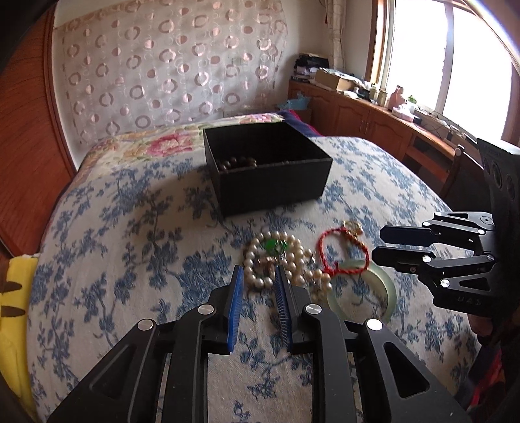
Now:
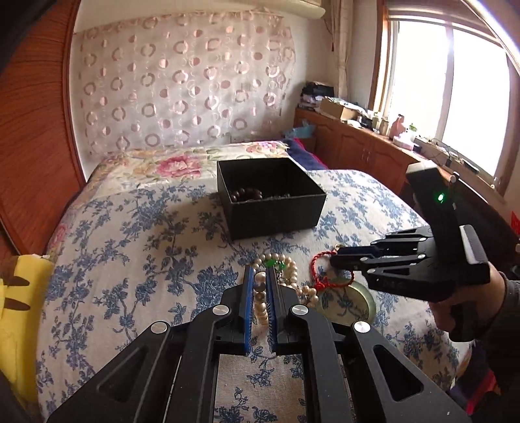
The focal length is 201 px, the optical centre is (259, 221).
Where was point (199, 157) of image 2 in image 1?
[191, 133]
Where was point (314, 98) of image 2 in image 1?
[308, 69]
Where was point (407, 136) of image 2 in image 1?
[406, 108]
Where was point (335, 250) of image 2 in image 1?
[346, 226]
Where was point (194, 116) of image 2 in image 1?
[184, 94]
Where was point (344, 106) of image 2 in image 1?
[339, 77]
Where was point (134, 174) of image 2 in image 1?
[125, 158]
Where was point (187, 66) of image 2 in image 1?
[174, 45]
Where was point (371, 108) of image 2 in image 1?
[368, 79]
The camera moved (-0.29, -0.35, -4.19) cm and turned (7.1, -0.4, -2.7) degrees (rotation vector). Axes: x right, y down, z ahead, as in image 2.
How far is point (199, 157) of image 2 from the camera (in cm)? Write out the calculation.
Same point in image 1: (191, 133)
Lens distortion: too large to triangulate
Estimated depth ≈ 117.4 cm
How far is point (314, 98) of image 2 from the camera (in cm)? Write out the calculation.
Same point in image 1: (308, 69)
Lens distortion: too large to triangulate
Estimated depth ≈ 182.2 cm
